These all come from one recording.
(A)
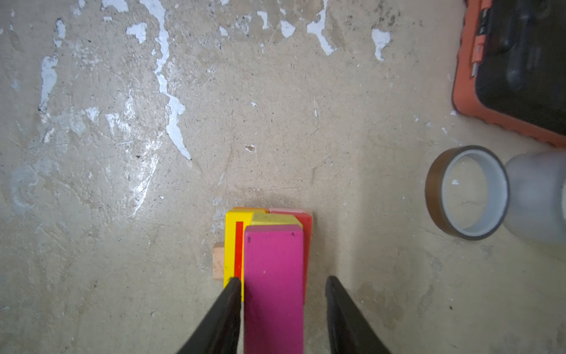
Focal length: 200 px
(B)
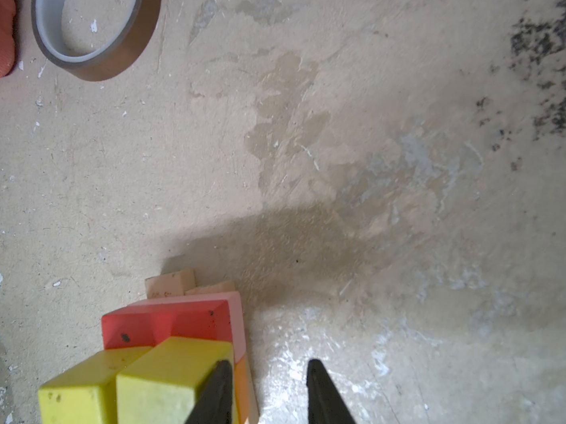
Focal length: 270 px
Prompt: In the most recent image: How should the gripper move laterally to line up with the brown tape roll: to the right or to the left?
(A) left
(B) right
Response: (A) left

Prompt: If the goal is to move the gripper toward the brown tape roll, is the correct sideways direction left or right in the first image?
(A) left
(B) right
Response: (B) right

